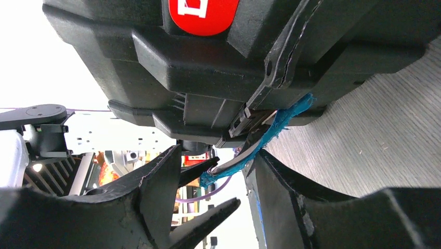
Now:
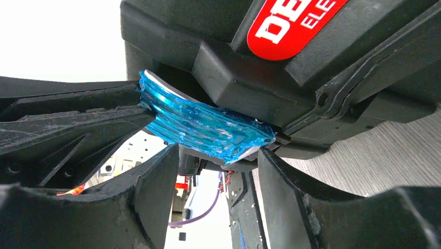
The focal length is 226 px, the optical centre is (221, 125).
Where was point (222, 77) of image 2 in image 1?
[159, 63]
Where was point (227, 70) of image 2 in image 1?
[161, 56]
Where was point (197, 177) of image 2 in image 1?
[214, 152]
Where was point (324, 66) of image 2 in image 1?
[259, 33]
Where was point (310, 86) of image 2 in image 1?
[256, 56]
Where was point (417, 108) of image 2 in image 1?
[397, 53]
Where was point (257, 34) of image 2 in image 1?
[179, 12]
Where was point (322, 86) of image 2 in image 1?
[268, 54]
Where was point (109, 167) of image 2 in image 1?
[134, 154]
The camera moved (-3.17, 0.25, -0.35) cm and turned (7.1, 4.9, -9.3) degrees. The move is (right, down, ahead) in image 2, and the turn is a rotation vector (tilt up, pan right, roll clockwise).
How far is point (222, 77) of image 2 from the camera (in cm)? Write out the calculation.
Same point in image 1: (159, 63)
Lens distortion: small
Without the rotation = (159, 63) rotated by (-7.1, -4.9, 9.3) degrees = (149, 80)
Parallax in x = 149 - 222 = -73 px
Pixels from centre = 149 - 221 = -72 px
Depth = (focal length * move right - pixels from centre * move ahead) / parallax = (226 * (-3.17) - (-72) * (-0.35)) / (-73) = (-716.42 - 25.2) / (-73) = -741.62 / (-73) = 10.2 cm
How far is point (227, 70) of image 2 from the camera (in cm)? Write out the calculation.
Same point in image 1: (161, 56)
Lens distortion: small
Without the rotation = (161, 56) rotated by (-7.1, -4.9, 9.3) degrees = (152, 74)
Parallax in x = 152 - 227 = -75 px
Pixels from centre = 152 - 221 = -69 px
Depth = (focal length * move right - pixels from centre * move ahead) / parallax = (226 * (-3.17) - (-69) * (-0.35)) / (-75) = (-716.42 - 24.15) / (-75) = -740.57 / (-75) = 9.9 cm
